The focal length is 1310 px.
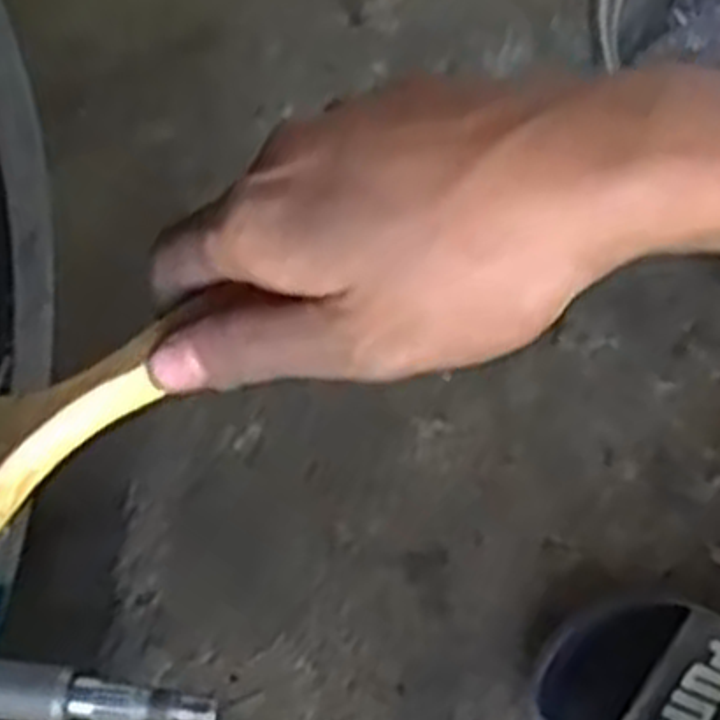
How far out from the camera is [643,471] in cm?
75.6

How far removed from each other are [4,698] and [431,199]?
25.3 centimetres

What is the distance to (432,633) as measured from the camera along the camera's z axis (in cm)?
73.5

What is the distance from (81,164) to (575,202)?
61.1 cm

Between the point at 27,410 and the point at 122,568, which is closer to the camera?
the point at 27,410

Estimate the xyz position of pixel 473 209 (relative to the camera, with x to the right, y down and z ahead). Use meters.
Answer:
(0.026, -0.034, 0.294)

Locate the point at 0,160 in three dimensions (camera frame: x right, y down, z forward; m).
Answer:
(-0.171, -0.097, 0.647)

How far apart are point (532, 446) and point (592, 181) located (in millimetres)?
491

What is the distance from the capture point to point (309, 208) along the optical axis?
1.015ft

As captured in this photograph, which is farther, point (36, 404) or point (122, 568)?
point (122, 568)

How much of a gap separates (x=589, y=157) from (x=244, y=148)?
0.603 metres

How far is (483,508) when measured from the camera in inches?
29.86

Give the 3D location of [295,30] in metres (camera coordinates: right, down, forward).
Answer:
(-0.044, -0.229, 0.906)

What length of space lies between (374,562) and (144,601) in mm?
129

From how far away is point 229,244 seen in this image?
0.323 m

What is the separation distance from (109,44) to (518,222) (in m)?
0.655

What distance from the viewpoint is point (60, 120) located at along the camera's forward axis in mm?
850

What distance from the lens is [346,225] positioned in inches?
11.93

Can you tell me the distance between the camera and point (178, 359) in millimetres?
344

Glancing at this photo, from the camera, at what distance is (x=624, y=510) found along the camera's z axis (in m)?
0.749
